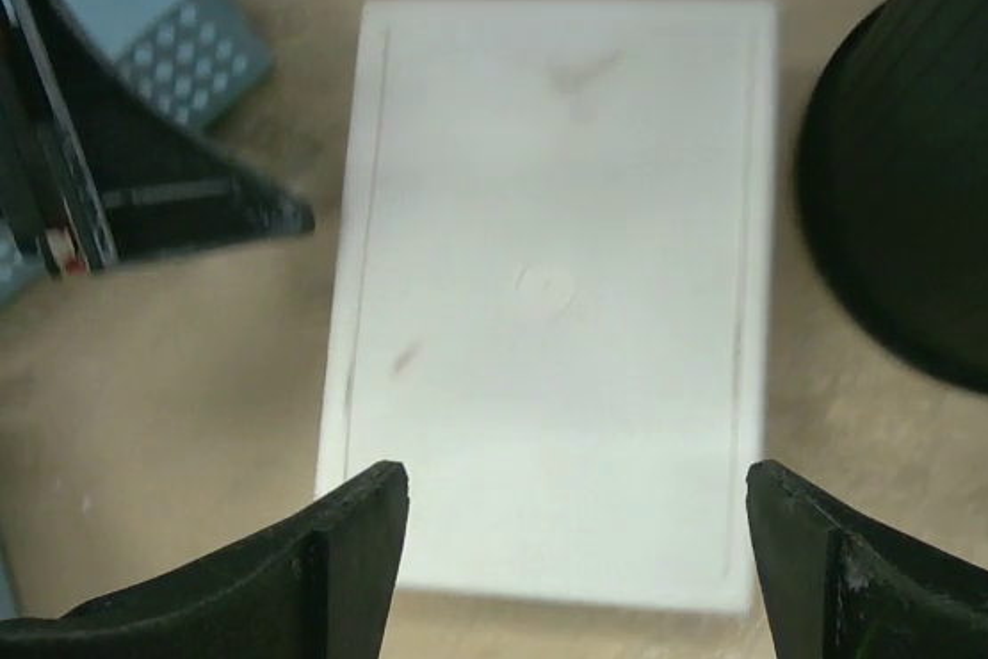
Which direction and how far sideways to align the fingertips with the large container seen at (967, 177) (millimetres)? 141 millimetres right.
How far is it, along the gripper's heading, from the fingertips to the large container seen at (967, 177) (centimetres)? 14 centimetres.
